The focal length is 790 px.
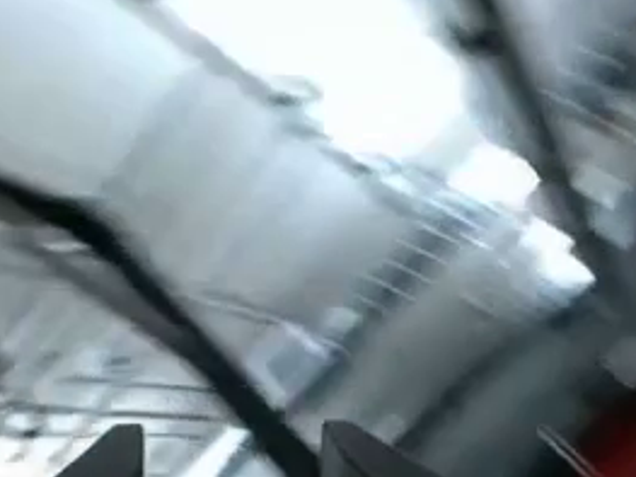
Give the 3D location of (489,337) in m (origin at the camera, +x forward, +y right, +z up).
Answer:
(5.257, 1.056, -0.647)

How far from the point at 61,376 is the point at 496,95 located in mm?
2013

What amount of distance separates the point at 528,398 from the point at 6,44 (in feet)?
12.973

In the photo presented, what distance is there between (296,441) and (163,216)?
89.45 inches

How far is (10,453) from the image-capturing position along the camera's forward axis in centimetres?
306.8

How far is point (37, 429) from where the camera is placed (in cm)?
315.2

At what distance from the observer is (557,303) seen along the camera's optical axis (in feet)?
16.851

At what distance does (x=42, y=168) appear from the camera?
237.0 cm

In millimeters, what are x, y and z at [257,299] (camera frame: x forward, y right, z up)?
(3767, -301, -292)

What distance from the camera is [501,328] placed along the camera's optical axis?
523.0 centimetres

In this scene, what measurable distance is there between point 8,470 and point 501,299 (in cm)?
314.9

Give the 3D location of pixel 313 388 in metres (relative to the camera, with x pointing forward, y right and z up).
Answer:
(4.446, -0.040, -0.851)

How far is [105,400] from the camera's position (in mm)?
3487

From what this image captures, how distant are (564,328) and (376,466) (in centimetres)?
520.4

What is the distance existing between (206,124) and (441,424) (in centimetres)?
314.0

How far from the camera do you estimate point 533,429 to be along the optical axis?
494.0cm

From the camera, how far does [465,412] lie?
5.211 meters

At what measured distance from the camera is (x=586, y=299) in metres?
5.043
